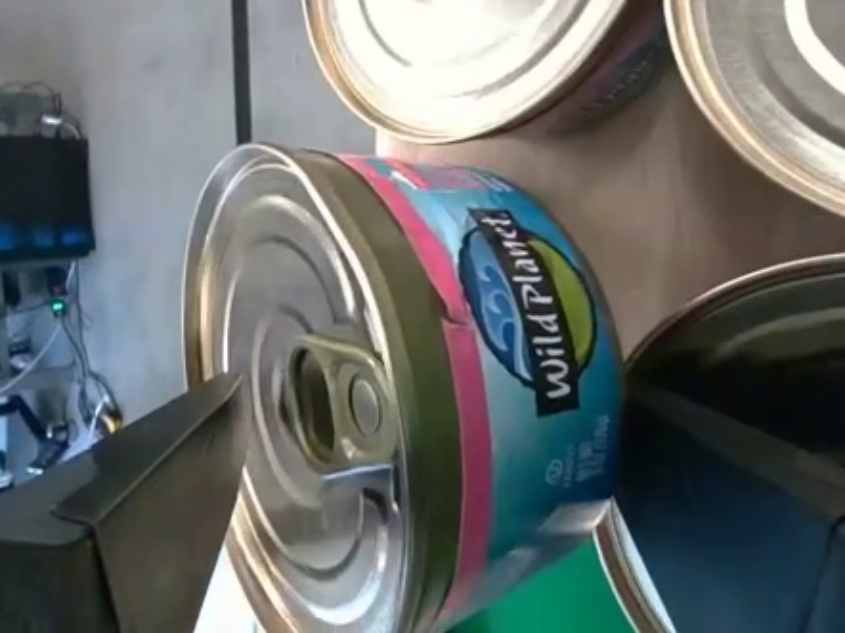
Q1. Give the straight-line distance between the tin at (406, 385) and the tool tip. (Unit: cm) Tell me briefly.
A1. Straight-line range from the fingertips to the tin at (406, 385): 2.5 centimetres.

